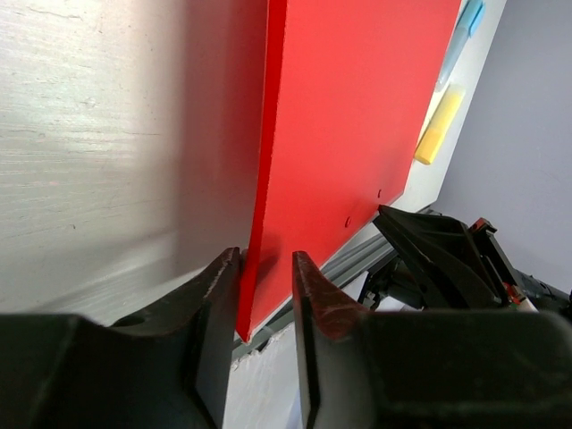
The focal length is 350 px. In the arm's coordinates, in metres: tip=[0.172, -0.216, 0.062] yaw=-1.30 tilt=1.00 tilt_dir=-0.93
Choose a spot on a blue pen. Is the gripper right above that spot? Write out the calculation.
Blue pen: at (471, 17)
Where the gripper would land: (263, 256)
Error right in the image: about 0.395 m
Error up in the image: about 0.071 m
Image right, in the arm's axes = (cos(yaw), sin(yaw)) = (cos(-1.30), sin(-1.30)) = (0.267, -0.964)
Image up, in the arm's axes = (-sin(yaw), cos(yaw)) = (0.964, 0.267)
Move = error right * image right + error up * image up = 0.395 * (0.267, -0.964) + 0.071 * (0.964, 0.267) = (0.174, -0.362) m
Goal = tip + move = (0.172, -0.216) + (0.174, -0.362) = (0.346, -0.578) m
Distance to move = sqrt(0.174^2 + (-0.362)^2) = 0.402 m
Lined up (within 0.02 m)? 0.402 >= 0.02, so no
